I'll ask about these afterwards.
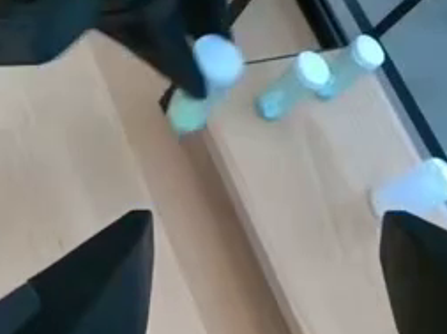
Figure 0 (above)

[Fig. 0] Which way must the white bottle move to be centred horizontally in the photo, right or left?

left

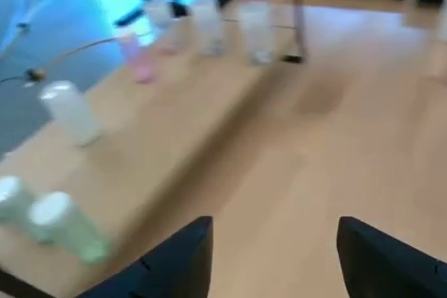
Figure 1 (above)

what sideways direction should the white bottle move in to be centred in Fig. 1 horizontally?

right

